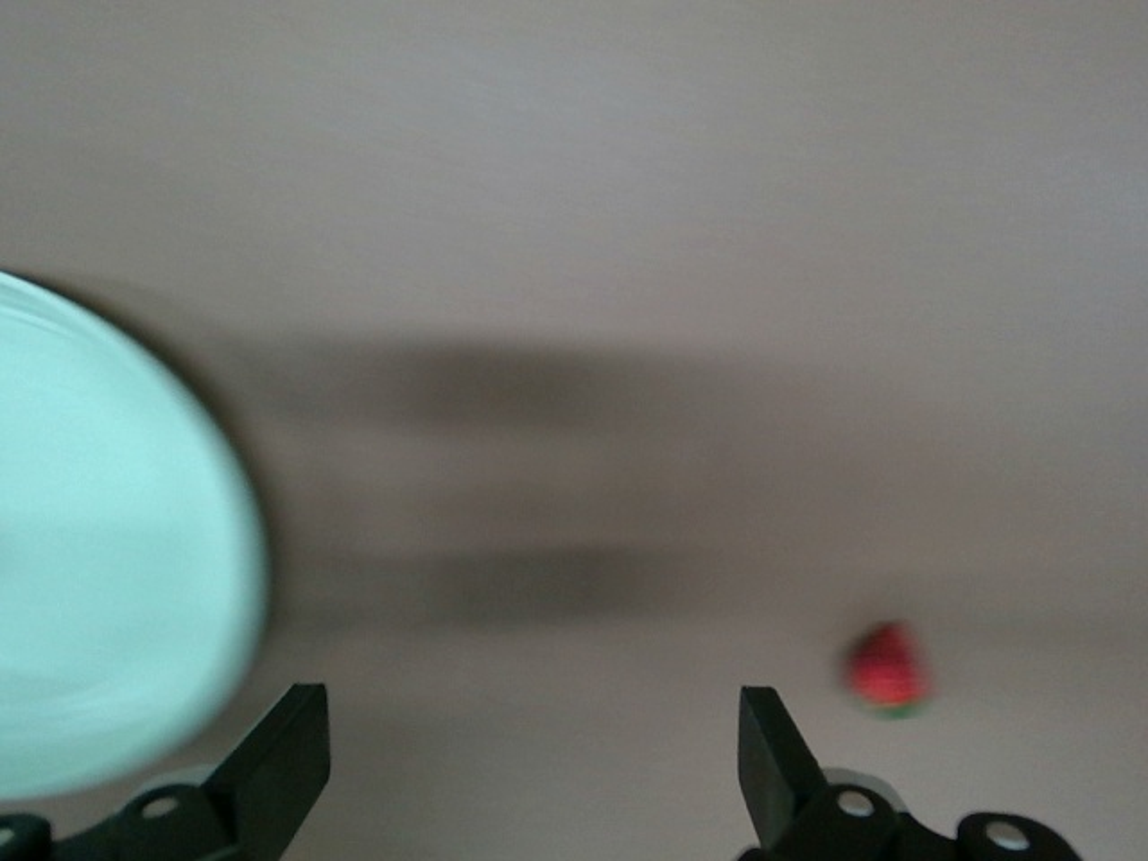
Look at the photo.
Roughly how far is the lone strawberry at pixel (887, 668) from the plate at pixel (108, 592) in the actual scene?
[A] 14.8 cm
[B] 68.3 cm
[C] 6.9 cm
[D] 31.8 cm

D

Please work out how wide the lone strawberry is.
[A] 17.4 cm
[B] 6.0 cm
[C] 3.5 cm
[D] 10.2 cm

C

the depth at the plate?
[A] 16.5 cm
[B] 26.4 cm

B

